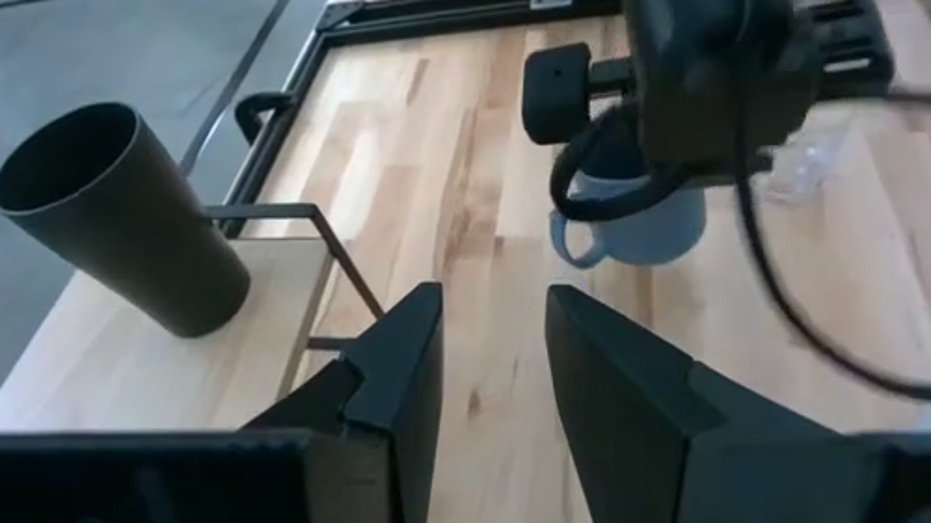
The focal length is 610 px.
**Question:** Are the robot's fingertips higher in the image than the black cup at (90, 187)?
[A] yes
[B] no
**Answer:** B

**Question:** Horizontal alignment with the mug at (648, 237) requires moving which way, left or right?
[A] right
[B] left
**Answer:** A

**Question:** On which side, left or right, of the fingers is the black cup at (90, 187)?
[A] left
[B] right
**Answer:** A

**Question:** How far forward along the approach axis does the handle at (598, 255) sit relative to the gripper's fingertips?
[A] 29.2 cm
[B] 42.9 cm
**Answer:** A

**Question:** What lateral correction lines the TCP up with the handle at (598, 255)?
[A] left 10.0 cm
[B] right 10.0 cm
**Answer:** B

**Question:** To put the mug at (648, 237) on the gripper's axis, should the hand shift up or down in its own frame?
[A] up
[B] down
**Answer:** B

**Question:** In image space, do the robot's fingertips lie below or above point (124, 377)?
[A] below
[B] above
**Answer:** B

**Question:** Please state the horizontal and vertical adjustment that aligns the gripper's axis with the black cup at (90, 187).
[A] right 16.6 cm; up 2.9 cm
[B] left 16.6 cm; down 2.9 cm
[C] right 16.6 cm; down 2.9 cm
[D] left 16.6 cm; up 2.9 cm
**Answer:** B

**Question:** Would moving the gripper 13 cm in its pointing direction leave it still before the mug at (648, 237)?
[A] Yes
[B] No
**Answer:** A

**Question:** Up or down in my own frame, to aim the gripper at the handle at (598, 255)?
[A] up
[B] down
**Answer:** B

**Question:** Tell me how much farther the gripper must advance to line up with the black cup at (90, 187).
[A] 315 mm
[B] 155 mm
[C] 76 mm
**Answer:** B

